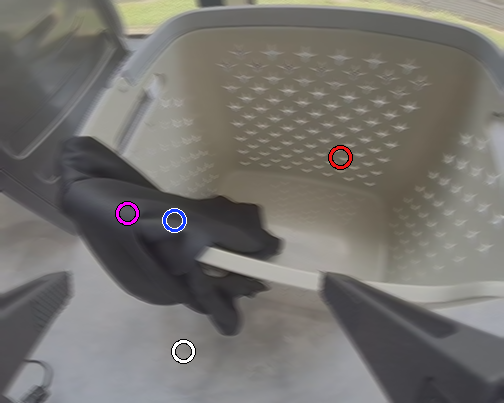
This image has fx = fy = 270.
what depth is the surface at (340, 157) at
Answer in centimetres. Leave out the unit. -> 44.0
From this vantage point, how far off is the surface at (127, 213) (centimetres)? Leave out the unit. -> 16.5
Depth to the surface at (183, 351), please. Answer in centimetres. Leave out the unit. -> 44.4
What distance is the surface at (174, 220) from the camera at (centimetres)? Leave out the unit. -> 17.9
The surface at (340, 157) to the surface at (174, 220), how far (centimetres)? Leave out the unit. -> 33.8
